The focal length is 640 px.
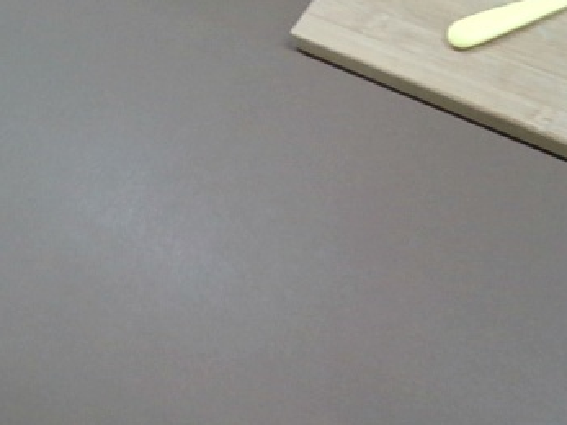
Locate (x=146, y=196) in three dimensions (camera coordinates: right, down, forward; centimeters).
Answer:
(-9.9, -1.1, 45.7)

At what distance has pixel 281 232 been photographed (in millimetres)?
423

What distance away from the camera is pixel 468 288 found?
0.382m

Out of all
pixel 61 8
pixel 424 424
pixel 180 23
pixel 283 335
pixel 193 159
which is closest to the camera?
pixel 424 424

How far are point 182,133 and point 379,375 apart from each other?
22.9cm

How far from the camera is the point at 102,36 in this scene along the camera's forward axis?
53.5 centimetres

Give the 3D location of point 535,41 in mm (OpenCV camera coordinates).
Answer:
(163, -110, 428)

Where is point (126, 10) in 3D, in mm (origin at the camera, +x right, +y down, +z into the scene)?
(-131, -167, 542)

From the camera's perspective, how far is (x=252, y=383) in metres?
0.382

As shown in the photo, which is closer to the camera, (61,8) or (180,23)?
(180,23)

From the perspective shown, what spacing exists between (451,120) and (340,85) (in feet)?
0.272

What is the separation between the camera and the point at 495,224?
39.6 centimetres

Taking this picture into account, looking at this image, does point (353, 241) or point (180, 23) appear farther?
point (180, 23)

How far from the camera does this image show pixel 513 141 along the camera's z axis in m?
0.419

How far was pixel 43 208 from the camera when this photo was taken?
1.548 feet

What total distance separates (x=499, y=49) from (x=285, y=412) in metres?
0.272

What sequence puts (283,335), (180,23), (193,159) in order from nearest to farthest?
(283,335) < (193,159) < (180,23)

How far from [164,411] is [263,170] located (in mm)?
176

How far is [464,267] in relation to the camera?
1.272ft

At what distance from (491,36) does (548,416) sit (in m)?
0.243

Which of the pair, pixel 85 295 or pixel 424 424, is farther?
pixel 85 295

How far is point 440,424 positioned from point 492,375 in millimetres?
41

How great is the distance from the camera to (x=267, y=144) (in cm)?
45.6
